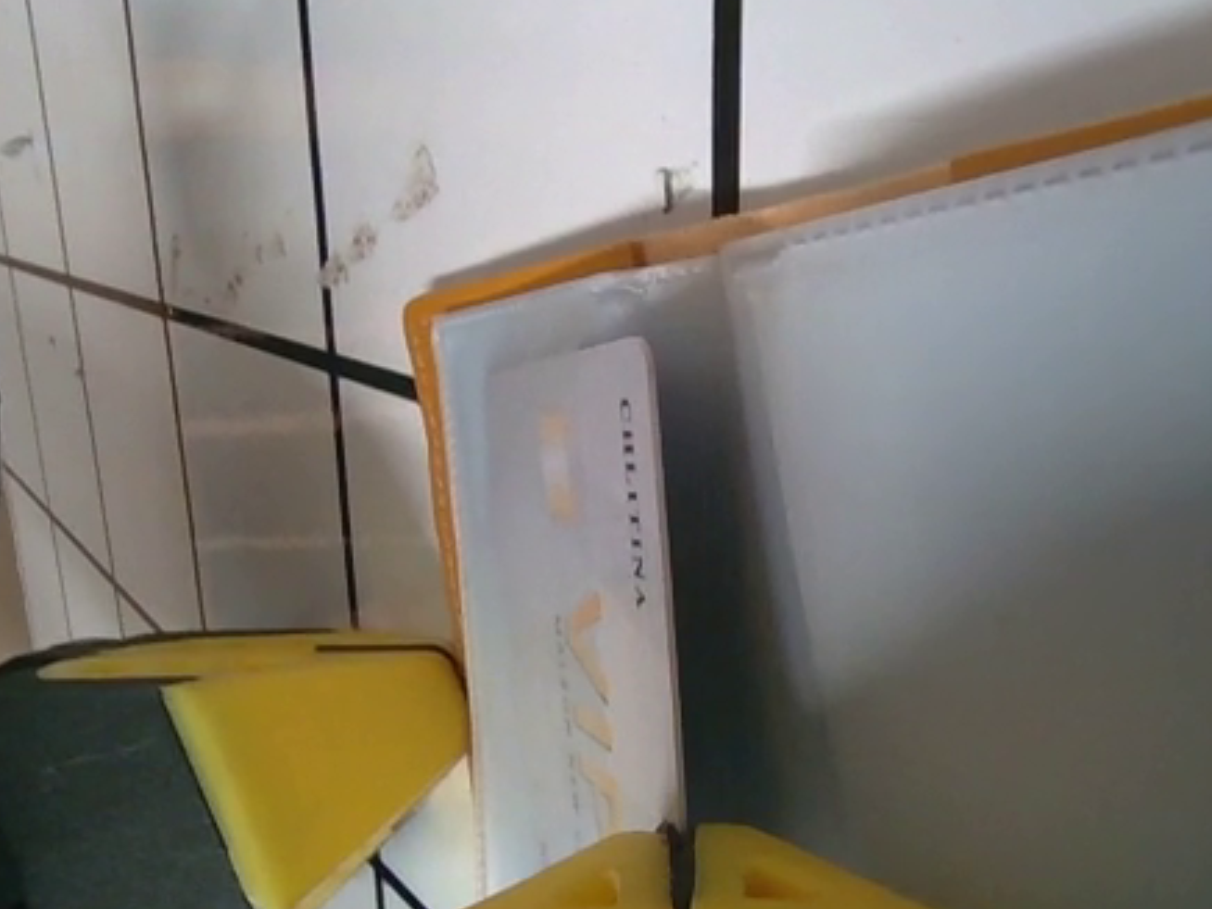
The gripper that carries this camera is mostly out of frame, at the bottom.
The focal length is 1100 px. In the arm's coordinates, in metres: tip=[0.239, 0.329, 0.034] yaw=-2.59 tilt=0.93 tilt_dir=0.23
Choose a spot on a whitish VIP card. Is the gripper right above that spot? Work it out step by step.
Whitish VIP card: pixel (571, 671)
Spot straight below the gripper: (869, 809)
Error right in the image: about -0.031 m
Error up in the image: about 0.009 m
Image right, in the arm's axes = (cos(yaw), sin(yaw)) = (cos(-2.59), sin(-2.59)) = (-0.852, -0.524)
Image up, in the arm's axes = (-sin(yaw), cos(yaw)) = (0.524, -0.852)
Move = error right * image right + error up * image up = -0.031 * (-0.852, -0.524) + 0.009 * (0.524, -0.852) = (0.031, 0.009) m
Goal = tip + move = (0.239, 0.329) + (0.031, 0.009) = (0.270, 0.338) m
Length of the move = sqrt(0.031^2 + 0.009^2) = 0.032 m
Lined up (within 0.02 m)? 0.032 >= 0.02, so no
